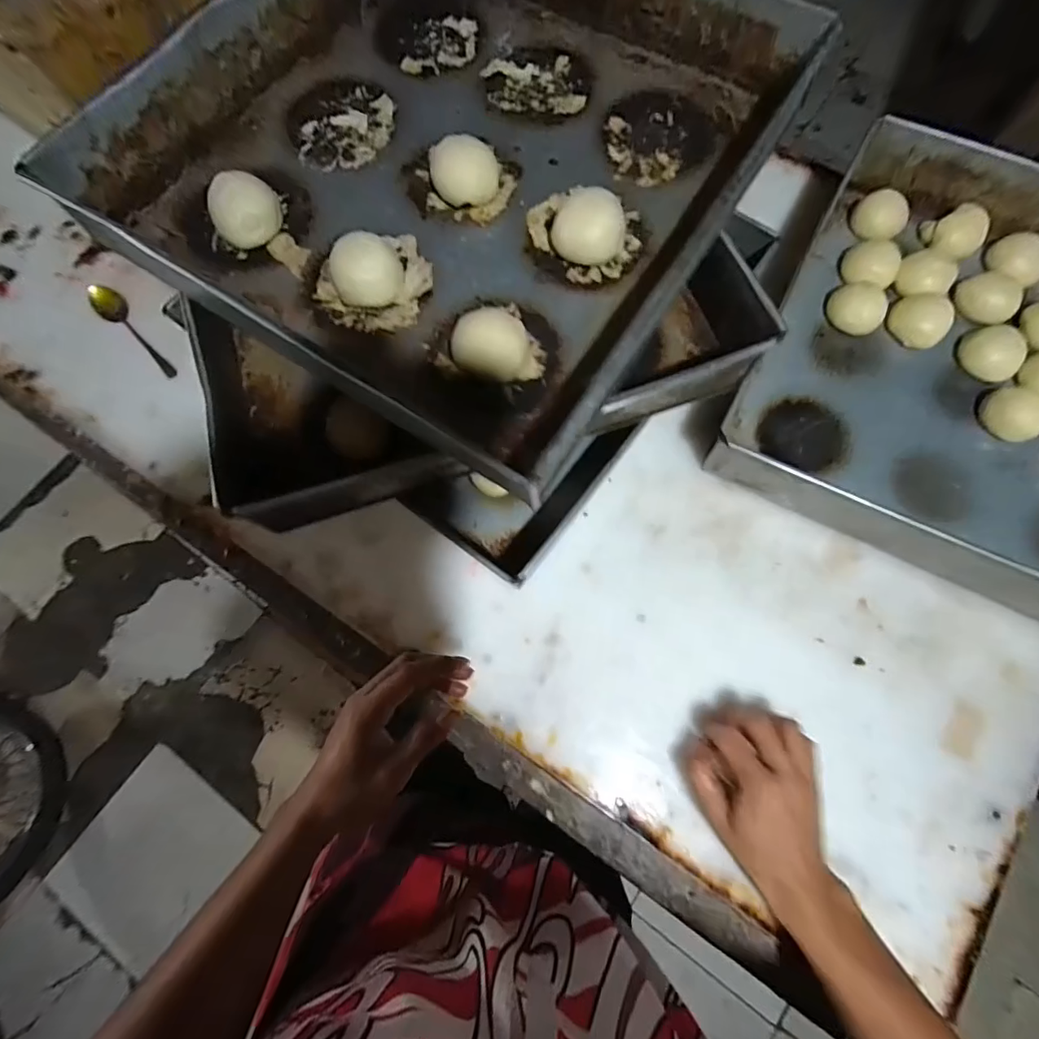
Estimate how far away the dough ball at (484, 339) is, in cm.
32.2
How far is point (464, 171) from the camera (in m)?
0.353
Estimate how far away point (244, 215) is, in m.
0.343
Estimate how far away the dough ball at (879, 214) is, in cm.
52.7
